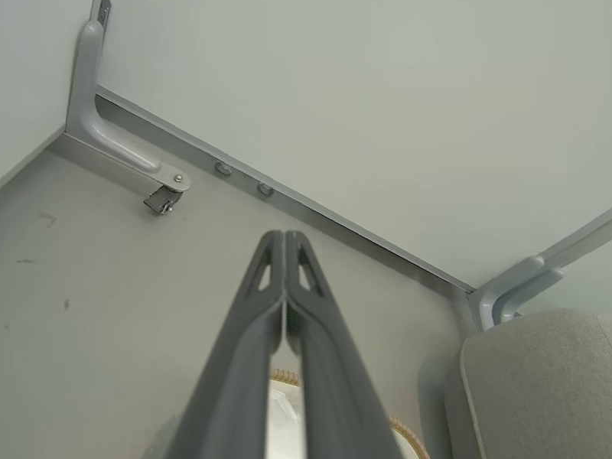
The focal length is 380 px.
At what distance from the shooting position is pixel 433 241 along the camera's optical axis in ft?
2.76

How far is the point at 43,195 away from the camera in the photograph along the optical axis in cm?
54.5

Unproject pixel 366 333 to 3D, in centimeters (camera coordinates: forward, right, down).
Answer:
(75.2, 12.0, 20.5)

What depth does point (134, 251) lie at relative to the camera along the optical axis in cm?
57.6

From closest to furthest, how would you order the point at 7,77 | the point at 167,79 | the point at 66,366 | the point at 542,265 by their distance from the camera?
the point at 7,77 → the point at 66,366 → the point at 167,79 → the point at 542,265

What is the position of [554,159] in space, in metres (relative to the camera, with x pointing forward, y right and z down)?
(0.685, 0.441, -0.125)

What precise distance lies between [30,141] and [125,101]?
236 millimetres

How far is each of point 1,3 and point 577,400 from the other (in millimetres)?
770

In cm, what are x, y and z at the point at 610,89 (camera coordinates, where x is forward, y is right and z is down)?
(59.5, 47.5, -21.9)

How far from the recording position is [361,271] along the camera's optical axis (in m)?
0.86

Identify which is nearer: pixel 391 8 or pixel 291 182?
pixel 391 8

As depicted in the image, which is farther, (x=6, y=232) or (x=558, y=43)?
(x=558, y=43)

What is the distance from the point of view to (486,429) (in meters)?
0.58

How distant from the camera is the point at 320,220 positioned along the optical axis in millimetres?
896

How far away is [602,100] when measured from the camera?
1.997 ft

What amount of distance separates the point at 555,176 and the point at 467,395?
1.395 ft

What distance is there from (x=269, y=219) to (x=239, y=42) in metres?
0.36

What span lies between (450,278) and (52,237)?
82.8 cm

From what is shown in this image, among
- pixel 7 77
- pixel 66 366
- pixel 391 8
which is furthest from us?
pixel 391 8

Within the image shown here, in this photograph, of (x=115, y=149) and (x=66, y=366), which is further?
(x=115, y=149)

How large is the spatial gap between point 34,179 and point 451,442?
2.653 ft

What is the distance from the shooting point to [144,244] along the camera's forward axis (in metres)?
0.59

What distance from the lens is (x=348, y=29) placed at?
55.4cm
